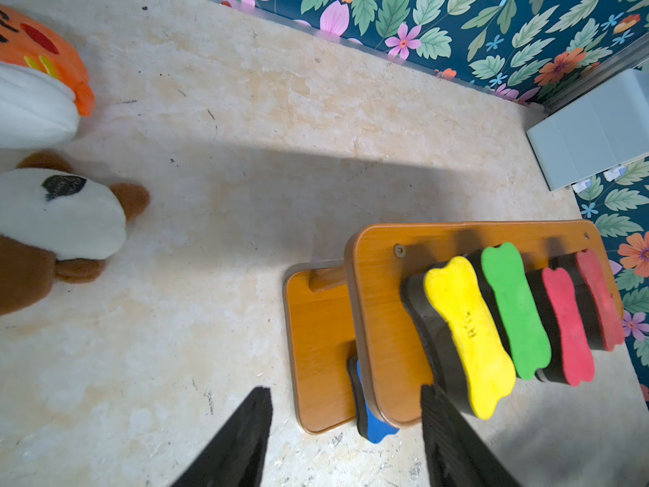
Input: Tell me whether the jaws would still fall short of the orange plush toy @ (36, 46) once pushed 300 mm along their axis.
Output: No.
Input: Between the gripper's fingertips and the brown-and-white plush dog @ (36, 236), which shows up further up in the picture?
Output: The brown-and-white plush dog @ (36, 236).
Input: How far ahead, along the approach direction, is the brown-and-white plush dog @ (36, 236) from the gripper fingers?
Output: Roughly 9.2 cm.
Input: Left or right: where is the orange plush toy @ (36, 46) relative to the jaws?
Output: Left.
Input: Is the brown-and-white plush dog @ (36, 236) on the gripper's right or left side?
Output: Left.
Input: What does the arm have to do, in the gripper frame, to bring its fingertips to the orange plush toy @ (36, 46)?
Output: Left 20.6 cm, up 11.7 cm, forward 15.1 cm.
